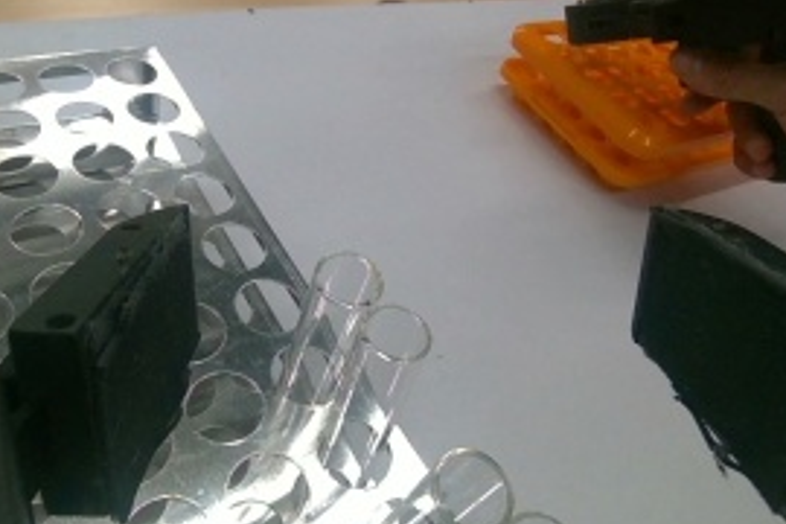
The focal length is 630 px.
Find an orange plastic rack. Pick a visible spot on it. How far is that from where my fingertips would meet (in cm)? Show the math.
Where the fingertips would meet: pixel (409, 271), depth ≈ 11.2 cm
Orange plastic rack: pixel (604, 94), depth ≈ 36.2 cm
Ahead = object depth − fingertip depth = 36.2 − 11.2 = 25.0 cm
Right of the fingertips ≈ 13.6 cm
Down from the fingertips ≈ -8.7 cm
Distance = √(ahead² + right² + down²) = √(25.0² + 13.6² + (-8.7)²) = 29.8 cm
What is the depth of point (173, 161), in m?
0.206
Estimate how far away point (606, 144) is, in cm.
37.8
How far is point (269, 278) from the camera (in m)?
0.182
